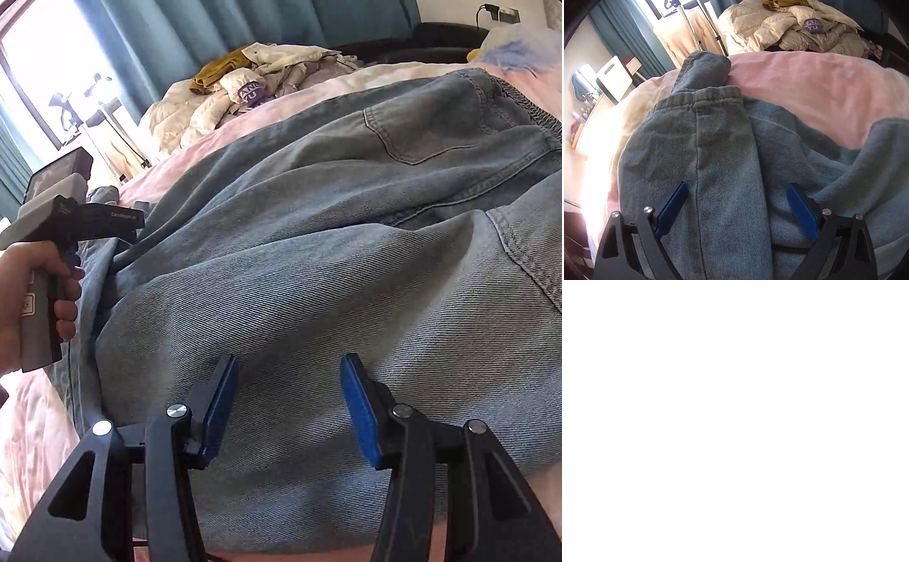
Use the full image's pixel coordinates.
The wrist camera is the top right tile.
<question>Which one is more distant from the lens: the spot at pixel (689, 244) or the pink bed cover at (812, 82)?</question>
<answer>The pink bed cover at (812, 82).</answer>
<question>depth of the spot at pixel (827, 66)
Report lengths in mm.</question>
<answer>About 147 mm.</answer>
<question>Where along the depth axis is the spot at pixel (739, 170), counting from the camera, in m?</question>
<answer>About 0.103 m.</answer>
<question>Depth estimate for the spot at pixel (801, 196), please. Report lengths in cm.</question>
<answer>About 8.2 cm.</answer>
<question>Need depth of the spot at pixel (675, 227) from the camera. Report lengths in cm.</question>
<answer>About 8.7 cm.</answer>
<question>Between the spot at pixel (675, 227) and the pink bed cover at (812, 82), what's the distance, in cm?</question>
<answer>About 23.1 cm.</answer>
